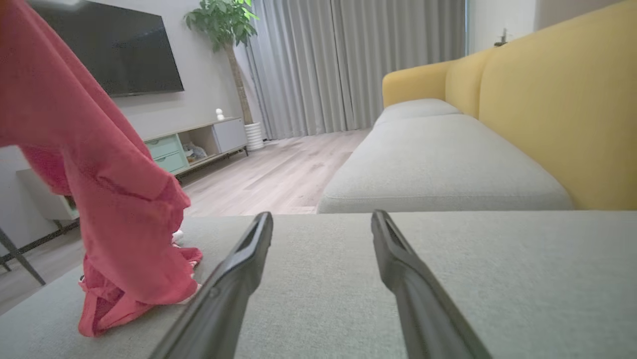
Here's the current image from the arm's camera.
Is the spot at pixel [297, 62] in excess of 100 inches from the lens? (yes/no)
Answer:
yes
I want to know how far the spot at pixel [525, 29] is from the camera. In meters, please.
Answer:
1.336 meters
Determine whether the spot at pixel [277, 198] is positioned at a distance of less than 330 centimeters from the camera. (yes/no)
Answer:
yes
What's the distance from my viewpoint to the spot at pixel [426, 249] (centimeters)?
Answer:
30.6 centimeters
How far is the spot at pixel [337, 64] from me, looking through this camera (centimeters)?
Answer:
329.9 centimeters
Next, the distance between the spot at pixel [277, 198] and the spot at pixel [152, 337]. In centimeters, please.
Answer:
136.0 centimeters
